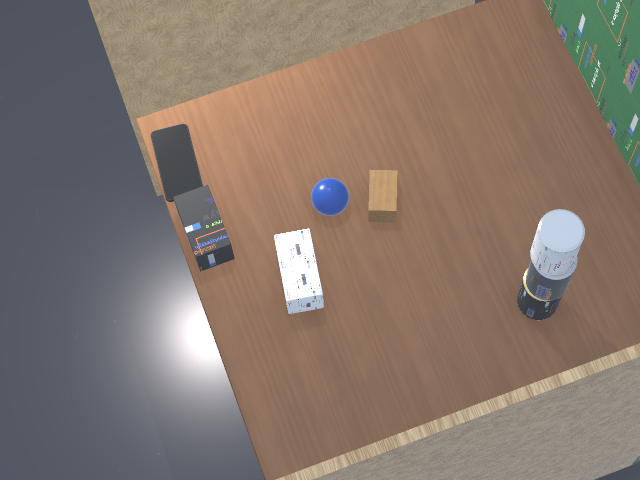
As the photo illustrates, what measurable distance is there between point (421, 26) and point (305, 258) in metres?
0.573

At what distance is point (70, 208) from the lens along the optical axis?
3457 millimetres

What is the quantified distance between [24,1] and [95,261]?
0.832 meters

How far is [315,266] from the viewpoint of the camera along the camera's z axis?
2338mm

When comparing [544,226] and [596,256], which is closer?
[544,226]

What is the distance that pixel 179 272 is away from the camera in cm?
337.9

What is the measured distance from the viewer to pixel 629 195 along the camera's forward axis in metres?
2.451

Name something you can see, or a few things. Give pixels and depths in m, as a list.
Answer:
- block [382, 196]: 2.407 m
- ball [330, 196]: 2.396 m

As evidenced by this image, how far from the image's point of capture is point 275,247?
7.984 ft

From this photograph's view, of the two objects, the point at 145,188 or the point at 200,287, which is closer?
the point at 200,287

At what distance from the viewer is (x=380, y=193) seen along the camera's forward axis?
2409 mm

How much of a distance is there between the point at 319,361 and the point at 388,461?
0.291 m

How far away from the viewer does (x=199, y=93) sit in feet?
10.067

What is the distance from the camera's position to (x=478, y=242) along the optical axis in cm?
242.5

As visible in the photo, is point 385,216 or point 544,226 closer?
point 544,226

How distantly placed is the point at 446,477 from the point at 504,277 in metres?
0.386

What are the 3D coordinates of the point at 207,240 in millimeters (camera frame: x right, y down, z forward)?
(-203, 1, 2364)

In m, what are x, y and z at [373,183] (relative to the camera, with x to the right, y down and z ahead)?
(0.099, -0.104, 2.417)
